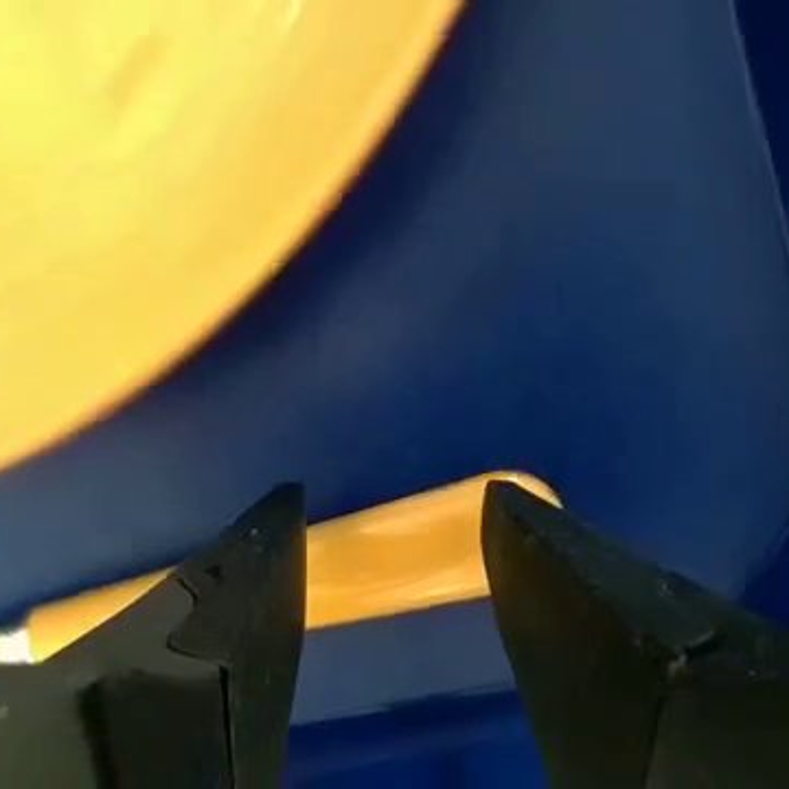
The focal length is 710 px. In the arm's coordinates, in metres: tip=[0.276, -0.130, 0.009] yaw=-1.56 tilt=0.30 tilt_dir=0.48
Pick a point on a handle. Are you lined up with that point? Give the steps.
Handle: at (395, 562)
Where the gripper would land: (403, 486)
Gap right in the picture ~ -0.001 m
Gap up in the picture ~ -0.014 m
Picture right, in the arm's axes = (cos(yaw), sin(yaw)) = (cos(-1.56), sin(-1.56)) = (0.011, -1.000)
Picture up, in the arm's axes = (-sin(yaw), cos(yaw)) = (1.000, 0.011)
Move = gap right * picture right + gap up * picture up = -0.001 * (0.011, -1.000) + (-0.014) * (1.000, 0.011) = (-0.014, 0.001) m
New position = tip + move = (0.276, -0.130) + (-0.014, 0.001) = (0.262, -0.129) m
Length of the move = sqrt((-0.014)**2 + 0.001**2) = 0.014 m
Lined up (within 0.02 m)? 0.014 < 0.02, so yes
